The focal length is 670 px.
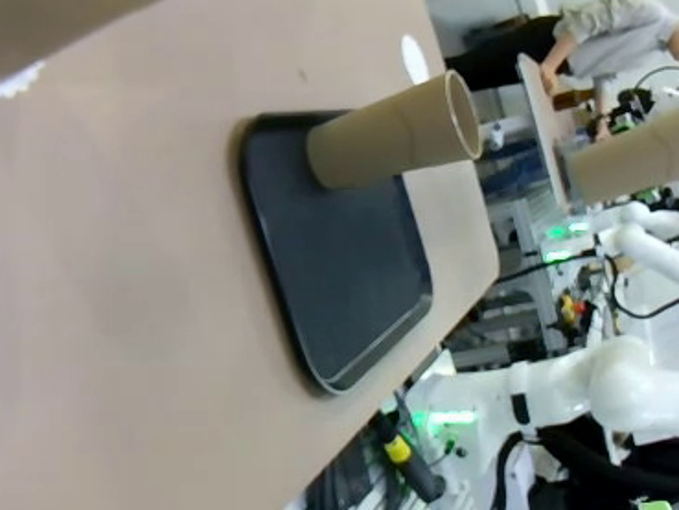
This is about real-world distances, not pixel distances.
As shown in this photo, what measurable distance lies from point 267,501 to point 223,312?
0.148 m

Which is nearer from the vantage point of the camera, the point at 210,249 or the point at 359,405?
the point at 210,249

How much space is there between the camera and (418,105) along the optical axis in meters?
0.597

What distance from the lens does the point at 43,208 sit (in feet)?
1.222

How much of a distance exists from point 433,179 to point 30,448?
2.538ft

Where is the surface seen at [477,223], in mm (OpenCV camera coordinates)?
(239, -55, 1151)

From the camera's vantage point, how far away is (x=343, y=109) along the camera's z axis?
0.753 meters

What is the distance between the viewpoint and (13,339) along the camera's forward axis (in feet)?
1.099

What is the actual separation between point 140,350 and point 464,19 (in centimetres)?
435.6

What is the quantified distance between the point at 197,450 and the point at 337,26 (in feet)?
1.862

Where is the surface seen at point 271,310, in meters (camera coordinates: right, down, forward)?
(-0.057, 0.045, 0.557)

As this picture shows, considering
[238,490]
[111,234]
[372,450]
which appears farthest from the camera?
[372,450]

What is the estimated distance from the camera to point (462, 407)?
107.9cm

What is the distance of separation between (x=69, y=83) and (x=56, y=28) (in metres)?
0.112

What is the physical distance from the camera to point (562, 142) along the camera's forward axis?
7.960 ft

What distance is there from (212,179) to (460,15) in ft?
13.616

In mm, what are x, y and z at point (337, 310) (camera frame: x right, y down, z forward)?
(-2, 53, 651)

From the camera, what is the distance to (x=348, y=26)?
844 mm

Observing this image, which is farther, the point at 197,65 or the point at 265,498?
the point at 197,65

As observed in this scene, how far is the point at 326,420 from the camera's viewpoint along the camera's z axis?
23.23 inches

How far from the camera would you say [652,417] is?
0.907 meters

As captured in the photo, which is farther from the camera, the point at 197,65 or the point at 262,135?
the point at 262,135

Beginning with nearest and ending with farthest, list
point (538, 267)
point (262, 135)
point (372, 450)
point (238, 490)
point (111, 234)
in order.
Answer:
point (111, 234) → point (238, 490) → point (262, 135) → point (372, 450) → point (538, 267)
